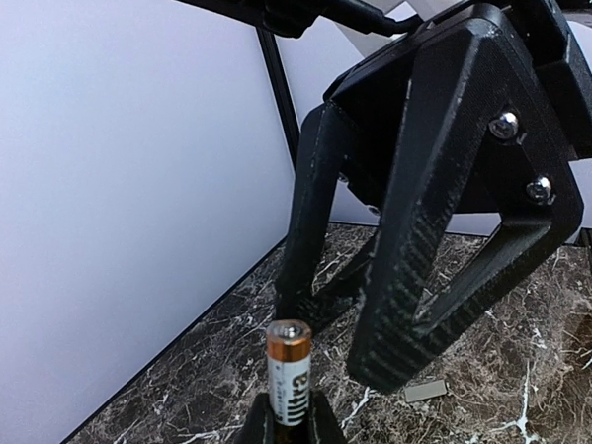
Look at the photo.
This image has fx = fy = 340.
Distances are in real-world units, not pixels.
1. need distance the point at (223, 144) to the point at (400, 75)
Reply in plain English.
67.3 cm or so.
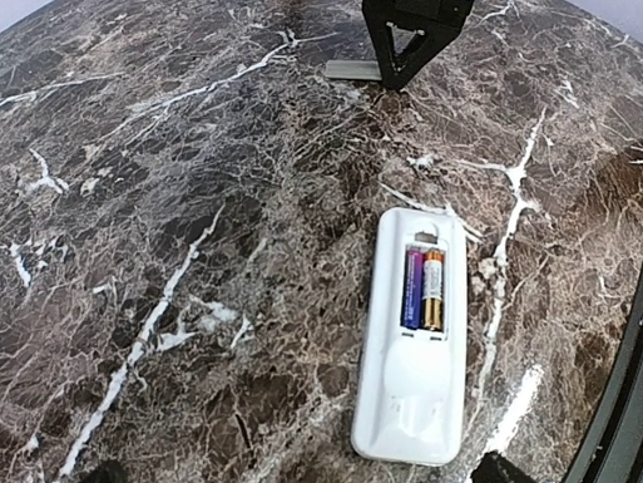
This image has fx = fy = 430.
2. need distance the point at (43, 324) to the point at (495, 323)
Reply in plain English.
25.0 cm or so.
